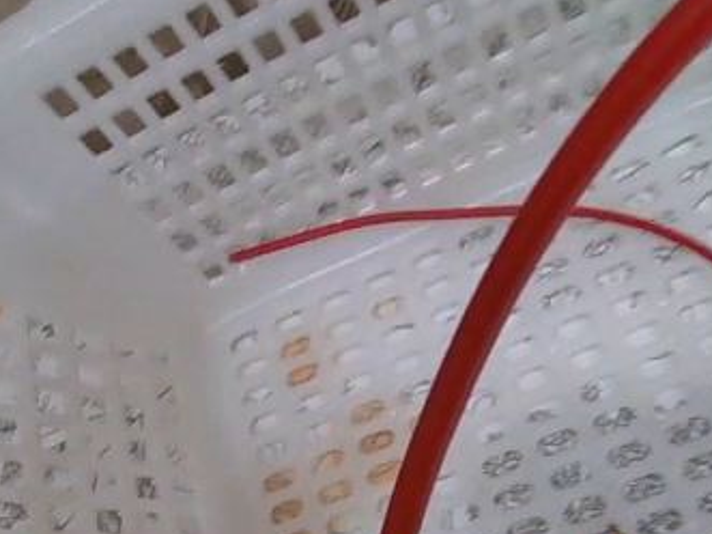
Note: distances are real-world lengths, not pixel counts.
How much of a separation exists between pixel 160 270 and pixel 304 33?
0.083 metres

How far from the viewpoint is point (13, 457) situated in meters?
0.193

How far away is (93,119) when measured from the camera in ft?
0.718

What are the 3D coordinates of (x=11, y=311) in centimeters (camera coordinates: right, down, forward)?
(-8.8, 1.2, 21.5)

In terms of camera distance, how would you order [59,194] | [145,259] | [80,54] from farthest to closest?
[145,259]
[59,194]
[80,54]

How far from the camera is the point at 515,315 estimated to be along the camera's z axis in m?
0.236

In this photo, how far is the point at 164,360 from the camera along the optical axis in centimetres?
25.4

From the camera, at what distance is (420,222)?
25.8 cm

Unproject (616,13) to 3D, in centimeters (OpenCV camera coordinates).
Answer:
(7.0, -6.7, 23.2)

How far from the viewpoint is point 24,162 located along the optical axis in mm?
218

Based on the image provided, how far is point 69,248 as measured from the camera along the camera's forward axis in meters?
0.233

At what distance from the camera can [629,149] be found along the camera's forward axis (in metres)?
0.244

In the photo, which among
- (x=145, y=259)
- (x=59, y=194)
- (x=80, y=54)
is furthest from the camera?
(x=145, y=259)

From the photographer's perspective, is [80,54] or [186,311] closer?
[80,54]

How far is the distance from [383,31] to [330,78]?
0.019 m

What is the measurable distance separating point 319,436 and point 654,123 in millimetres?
133

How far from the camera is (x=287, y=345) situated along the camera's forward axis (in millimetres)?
259

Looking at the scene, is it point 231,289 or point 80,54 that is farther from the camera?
point 231,289

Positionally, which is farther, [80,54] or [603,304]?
[603,304]

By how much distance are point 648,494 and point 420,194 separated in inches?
4.27

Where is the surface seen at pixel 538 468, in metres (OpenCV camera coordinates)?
(0.048, 0.053, 0.216)

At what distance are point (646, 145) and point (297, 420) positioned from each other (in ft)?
0.423

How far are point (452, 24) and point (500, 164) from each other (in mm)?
46
